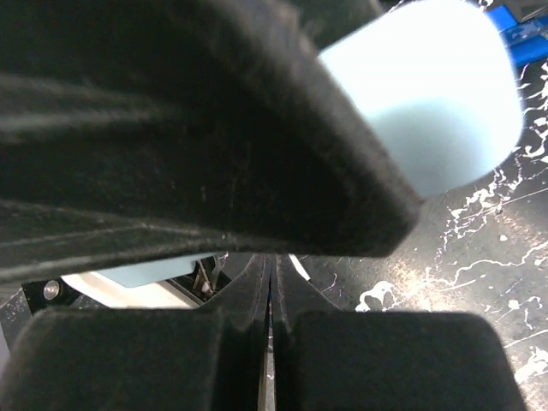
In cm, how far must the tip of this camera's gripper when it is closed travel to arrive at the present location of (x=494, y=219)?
20.5

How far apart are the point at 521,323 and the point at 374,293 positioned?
10.1 centimetres

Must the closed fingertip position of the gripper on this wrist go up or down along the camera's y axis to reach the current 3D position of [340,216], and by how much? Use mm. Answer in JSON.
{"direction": "up", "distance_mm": 19}

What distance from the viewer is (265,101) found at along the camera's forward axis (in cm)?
2.9

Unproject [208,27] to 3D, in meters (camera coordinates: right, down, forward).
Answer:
(-0.005, -0.014, 0.025)

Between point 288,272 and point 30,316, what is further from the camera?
point 30,316

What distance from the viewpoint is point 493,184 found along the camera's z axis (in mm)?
267

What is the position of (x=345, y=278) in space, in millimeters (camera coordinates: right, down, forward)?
(59, 58, 278)

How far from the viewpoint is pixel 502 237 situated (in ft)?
0.833

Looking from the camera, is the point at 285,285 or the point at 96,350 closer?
the point at 96,350

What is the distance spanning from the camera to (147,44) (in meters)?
0.026

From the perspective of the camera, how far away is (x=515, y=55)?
284 mm

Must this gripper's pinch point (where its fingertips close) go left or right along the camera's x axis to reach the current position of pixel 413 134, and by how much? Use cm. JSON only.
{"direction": "right", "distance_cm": 1.9}

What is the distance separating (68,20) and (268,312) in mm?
70

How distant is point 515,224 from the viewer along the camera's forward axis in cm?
25.4

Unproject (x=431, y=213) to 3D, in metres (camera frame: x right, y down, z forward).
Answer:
(0.128, 0.004, 0.274)

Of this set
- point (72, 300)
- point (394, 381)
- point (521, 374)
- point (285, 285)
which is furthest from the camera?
point (72, 300)

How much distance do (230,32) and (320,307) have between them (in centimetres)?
6.7

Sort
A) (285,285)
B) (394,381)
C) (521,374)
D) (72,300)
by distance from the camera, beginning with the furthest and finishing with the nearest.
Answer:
(72,300)
(521,374)
(285,285)
(394,381)

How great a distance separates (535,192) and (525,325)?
10.1 centimetres

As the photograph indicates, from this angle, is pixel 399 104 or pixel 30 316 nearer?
pixel 399 104

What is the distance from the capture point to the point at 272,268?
0.113 metres

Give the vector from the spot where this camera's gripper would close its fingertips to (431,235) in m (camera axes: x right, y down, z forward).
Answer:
(0.128, 0.001, 0.120)

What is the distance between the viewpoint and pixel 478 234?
259 mm

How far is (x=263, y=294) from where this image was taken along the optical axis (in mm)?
90

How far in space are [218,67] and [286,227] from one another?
1.01 inches
